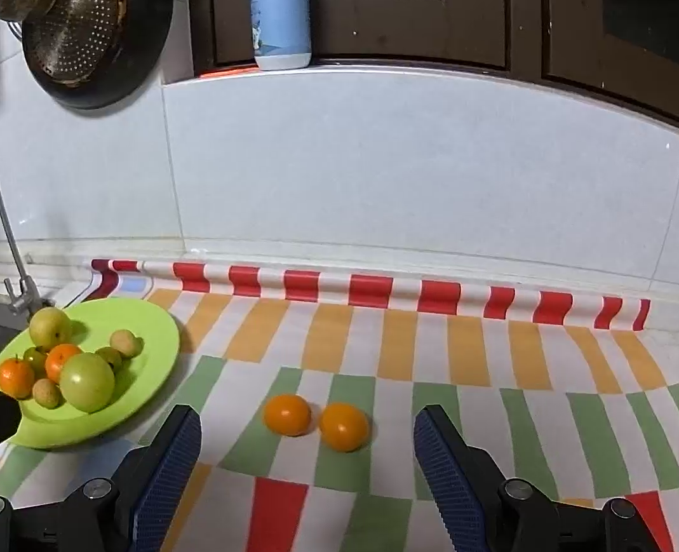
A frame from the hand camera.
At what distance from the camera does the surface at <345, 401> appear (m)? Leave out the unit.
0.304
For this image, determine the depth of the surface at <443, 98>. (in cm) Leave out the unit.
33.6
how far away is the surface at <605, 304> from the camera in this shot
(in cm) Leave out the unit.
37.7
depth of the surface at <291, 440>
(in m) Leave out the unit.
0.267
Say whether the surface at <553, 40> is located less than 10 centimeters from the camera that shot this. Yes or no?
no
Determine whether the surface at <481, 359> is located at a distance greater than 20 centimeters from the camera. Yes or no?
yes
